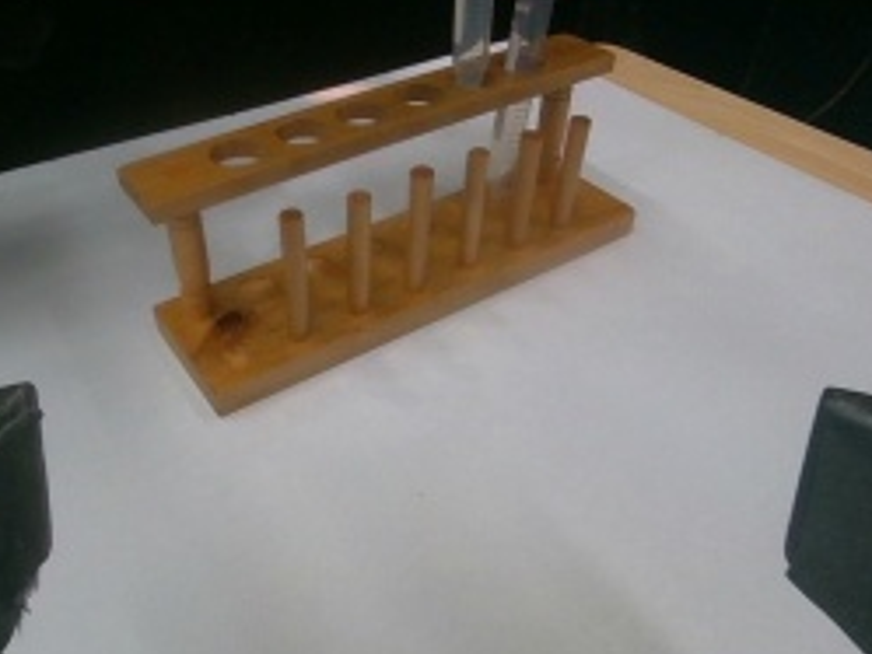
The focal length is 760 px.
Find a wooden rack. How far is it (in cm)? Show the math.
Position in the image: (271, 327)
Edge pixels: (180, 287), (584, 158)
Size in pixels = sqrt((584 - 180)**2 + (287 - 158)**2) = 424 px
Real size ~ 19.6 cm
Distance = focal length * real size / size in pixels = 760 * 19.6 / 424 = 35.1 cm
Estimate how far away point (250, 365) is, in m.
0.314
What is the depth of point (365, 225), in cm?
30.3
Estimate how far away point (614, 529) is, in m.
0.265
